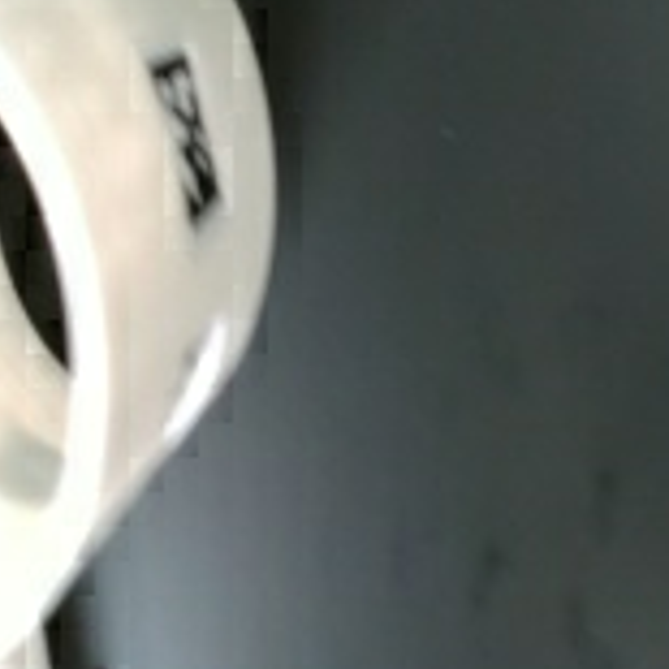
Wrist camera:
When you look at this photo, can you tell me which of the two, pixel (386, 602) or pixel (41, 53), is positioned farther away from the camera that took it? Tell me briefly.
The more distant is pixel (386, 602).
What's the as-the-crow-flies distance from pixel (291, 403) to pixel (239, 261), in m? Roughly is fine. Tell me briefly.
0.05 metres or so.
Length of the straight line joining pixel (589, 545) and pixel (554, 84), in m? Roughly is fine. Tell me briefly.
The distance is about 0.08 metres.
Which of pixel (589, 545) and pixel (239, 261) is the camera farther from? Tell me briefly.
Pixel (589, 545).
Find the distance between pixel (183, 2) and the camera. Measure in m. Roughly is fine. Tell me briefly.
Somewhere near 0.17 metres.
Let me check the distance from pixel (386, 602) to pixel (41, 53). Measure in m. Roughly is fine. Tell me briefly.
Around 0.15 metres.
